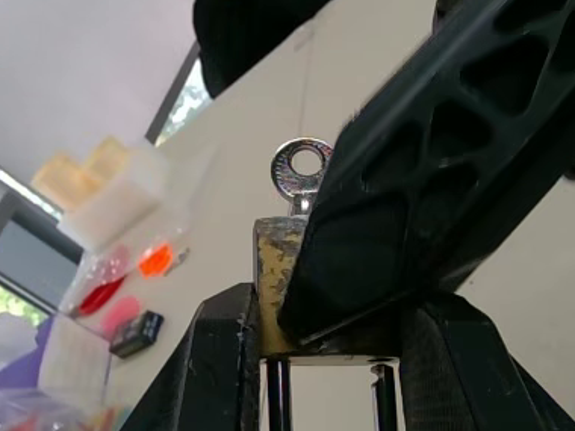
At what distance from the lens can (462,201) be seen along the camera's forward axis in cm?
8.2

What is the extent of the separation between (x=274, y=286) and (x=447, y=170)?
31mm

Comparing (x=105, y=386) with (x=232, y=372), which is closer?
(x=232, y=372)

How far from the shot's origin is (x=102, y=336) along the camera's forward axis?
50.5 cm

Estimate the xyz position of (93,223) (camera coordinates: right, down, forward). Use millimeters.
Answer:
(-221, 9, 672)

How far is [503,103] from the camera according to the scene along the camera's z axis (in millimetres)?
82

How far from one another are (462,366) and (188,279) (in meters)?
0.43

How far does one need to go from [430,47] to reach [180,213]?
0.53m

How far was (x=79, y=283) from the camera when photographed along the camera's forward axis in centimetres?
68.6

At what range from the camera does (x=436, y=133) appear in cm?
8.3

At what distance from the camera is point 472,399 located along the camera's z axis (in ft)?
0.21

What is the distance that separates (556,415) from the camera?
0.07 m

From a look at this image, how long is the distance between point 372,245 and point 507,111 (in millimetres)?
26

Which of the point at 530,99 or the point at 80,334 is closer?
the point at 530,99

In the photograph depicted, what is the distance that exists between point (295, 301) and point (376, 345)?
0.01m

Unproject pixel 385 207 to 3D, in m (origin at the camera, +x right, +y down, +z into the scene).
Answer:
(0.014, -0.001, 0.085)

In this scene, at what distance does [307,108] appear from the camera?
1.783ft

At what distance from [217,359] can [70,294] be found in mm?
673

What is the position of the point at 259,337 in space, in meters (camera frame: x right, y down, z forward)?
(-0.004, 0.018, 0.088)

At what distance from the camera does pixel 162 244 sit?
0.58 metres

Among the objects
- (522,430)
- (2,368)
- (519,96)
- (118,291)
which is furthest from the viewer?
(118,291)

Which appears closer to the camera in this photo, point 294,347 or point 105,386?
point 294,347

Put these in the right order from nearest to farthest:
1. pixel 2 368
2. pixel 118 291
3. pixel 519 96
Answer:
pixel 519 96, pixel 2 368, pixel 118 291
